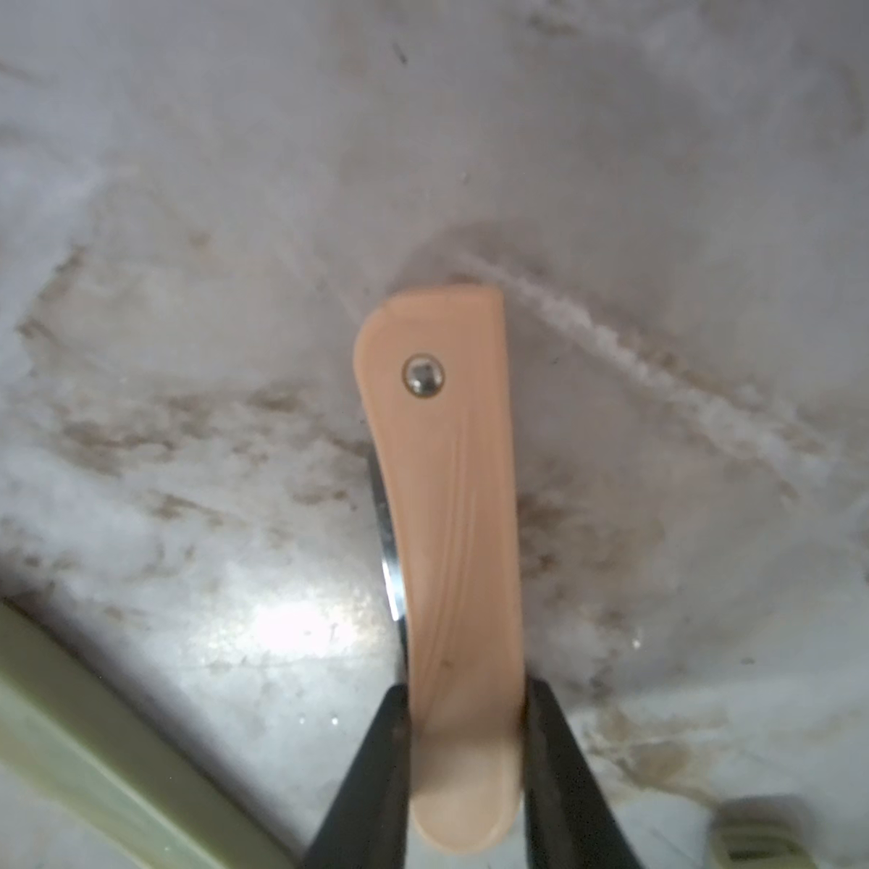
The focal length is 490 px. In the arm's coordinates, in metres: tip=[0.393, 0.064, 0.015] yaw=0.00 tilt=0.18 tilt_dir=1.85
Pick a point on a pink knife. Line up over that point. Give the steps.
Pink knife: at (445, 526)
Where the gripper would land: (472, 711)
Offset right in the image ~ -0.004 m
Offset up in the image ~ 0.041 m
Image right, in the arm's axes = (cos(yaw), sin(yaw)) = (cos(0.00), sin(0.00)) = (1.000, 0.000)
Image up, in the arm's axes = (-sin(yaw), cos(yaw)) = (0.000, 1.000)
Move = offset right * image right + offset up * image up = -0.004 * (1.000, 0.000) + 0.041 * (0.000, 1.000) = (-0.004, 0.041) m
New position = tip + move = (0.393, 0.064) + (-0.004, 0.041) = (0.389, 0.105) m
Length of the move = sqrt((-0.004)**2 + 0.041**2) = 0.041 m
Lined up before the move (within 0.02 m)? 0.041 >= 0.02, so no
